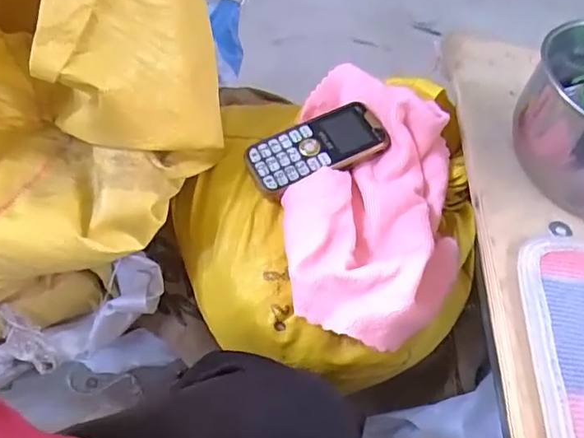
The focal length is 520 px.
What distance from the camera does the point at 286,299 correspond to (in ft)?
1.416

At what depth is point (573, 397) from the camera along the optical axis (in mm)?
315

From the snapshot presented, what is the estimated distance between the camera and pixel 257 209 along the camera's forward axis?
456 mm

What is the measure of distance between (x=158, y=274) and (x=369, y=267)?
0.216m

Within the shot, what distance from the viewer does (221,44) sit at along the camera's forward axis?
27.61 inches

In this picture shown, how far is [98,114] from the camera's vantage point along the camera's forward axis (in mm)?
399

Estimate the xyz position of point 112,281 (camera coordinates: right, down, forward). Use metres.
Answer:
(-0.175, 0.061, 0.514)

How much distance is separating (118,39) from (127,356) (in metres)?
0.480

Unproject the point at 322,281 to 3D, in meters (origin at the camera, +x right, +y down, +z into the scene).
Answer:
(0.024, 0.048, 0.406)

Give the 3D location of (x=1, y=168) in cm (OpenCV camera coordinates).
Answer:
(-23.9, -4.2, 43.7)

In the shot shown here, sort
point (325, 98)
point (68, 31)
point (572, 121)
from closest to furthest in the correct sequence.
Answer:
point (68, 31) < point (572, 121) < point (325, 98)

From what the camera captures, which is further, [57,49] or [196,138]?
[196,138]

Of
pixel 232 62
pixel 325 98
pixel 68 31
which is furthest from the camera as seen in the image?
pixel 232 62

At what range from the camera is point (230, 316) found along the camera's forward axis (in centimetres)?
44.9

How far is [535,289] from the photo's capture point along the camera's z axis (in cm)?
35.9

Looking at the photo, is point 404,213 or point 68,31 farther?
point 404,213

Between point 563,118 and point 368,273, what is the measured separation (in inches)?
7.68

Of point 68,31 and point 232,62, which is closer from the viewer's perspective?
point 68,31

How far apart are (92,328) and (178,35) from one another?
0.950 feet

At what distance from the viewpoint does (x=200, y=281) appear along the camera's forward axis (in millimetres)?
482

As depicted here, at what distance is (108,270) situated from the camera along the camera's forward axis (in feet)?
1.640

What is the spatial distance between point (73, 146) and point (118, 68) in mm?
137

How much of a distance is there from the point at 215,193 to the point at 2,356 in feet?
0.810
